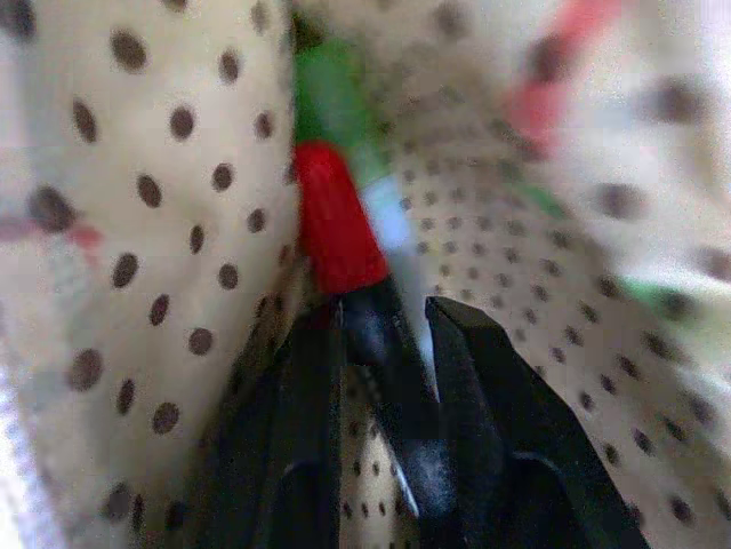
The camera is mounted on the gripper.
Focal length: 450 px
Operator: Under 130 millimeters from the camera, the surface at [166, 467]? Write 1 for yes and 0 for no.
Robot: 1
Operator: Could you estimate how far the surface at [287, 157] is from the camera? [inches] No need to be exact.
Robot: Roughly 3 inches from the viewpoint.
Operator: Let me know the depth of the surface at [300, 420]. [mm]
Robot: 63 millimeters.
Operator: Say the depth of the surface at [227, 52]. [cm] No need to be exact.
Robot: 6 centimeters or so.
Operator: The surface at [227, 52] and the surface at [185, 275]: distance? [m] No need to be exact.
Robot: 0.03 meters
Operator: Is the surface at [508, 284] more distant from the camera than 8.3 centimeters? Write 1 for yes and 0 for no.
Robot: 1
